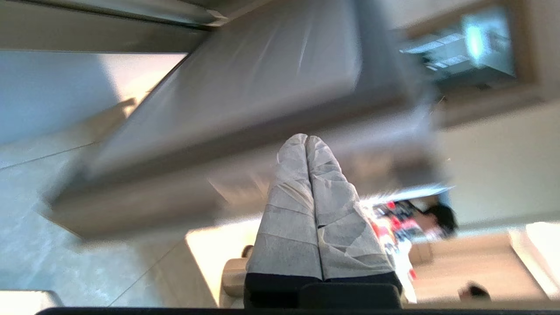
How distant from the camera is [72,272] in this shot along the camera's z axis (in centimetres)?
101.2

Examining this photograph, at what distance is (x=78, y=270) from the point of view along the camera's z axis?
1027 mm

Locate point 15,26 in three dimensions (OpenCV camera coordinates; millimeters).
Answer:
(-303, -152, 324)

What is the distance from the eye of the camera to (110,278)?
1.116m

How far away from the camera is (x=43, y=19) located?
0.336m

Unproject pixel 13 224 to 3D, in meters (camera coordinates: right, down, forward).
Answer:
(-0.860, 0.212, 0.909)

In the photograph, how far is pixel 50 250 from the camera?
3.196ft

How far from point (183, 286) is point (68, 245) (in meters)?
0.583

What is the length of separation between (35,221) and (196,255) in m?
0.753

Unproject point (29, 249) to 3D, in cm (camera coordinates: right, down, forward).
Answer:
(-82.4, 29.8, 92.6)

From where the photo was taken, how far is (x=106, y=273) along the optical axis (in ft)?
3.643

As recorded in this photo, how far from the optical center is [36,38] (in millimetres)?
351

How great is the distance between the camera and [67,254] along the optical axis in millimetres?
1010

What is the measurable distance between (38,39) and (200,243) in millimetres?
1380

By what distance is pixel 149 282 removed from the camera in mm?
1263
